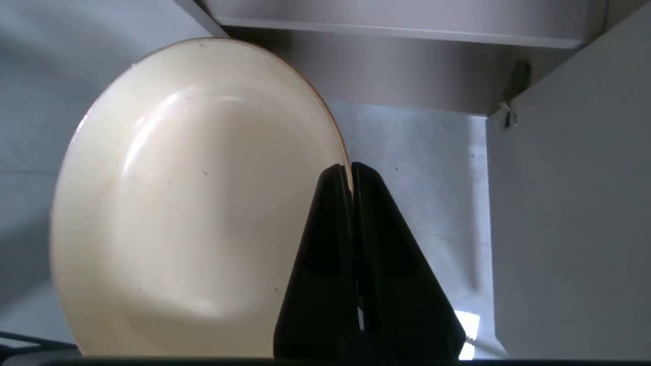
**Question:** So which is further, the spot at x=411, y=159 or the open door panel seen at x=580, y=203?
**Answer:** Between the spot at x=411, y=159 and the open door panel seen at x=580, y=203, the one lying at greater depth is the spot at x=411, y=159.

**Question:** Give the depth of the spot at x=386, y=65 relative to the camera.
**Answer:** From the viewpoint of this photo, the spot at x=386, y=65 is 621 mm away.

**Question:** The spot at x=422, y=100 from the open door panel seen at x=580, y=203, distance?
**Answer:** The vector from the spot at x=422, y=100 to the open door panel seen at x=580, y=203 has a length of 358 mm.

